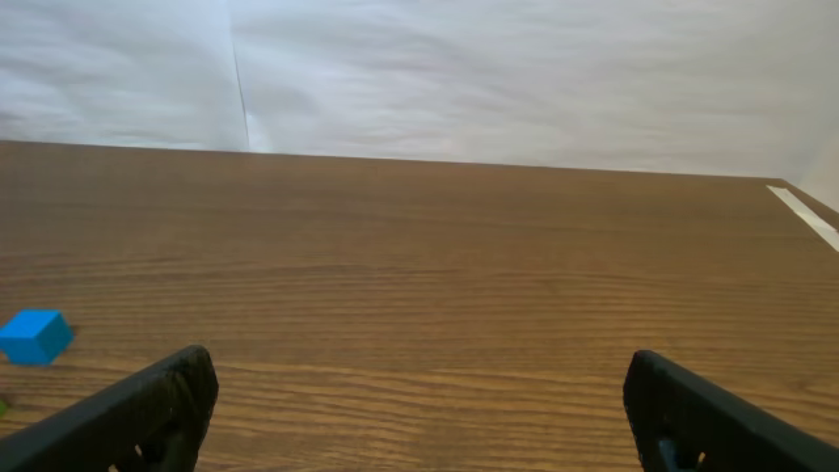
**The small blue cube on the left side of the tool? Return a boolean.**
true

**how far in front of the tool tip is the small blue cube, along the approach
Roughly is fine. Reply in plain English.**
0.15 meters along the approach axis.

